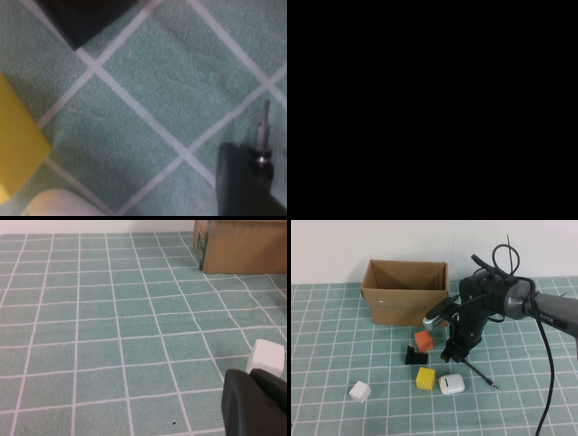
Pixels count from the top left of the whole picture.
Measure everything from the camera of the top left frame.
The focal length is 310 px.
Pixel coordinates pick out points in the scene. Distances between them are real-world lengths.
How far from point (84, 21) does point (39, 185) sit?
0.255 ft

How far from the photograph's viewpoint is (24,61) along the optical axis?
5.18 inches

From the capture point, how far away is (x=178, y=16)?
121 mm

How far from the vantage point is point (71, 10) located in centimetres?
11.5

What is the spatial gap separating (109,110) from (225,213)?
0.076 meters

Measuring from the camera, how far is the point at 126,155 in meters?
0.141

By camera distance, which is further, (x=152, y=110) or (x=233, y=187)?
(x=152, y=110)

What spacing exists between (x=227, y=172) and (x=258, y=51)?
55 mm

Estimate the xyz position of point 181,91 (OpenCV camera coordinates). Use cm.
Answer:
(1.6, -0.7, 13.1)

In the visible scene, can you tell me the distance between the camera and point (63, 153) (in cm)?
14.1

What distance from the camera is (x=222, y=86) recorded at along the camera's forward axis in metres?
0.129

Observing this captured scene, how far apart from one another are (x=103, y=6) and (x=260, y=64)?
0.066 meters

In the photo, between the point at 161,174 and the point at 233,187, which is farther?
the point at 161,174

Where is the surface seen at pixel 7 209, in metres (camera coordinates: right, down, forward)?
(-0.063, 0.047, 0.148)

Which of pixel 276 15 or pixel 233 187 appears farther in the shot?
pixel 276 15

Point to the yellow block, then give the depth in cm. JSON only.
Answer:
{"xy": [6, 145], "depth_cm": 11.5}

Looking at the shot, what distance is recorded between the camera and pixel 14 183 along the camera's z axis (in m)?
0.109

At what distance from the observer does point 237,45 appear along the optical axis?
0.407 ft
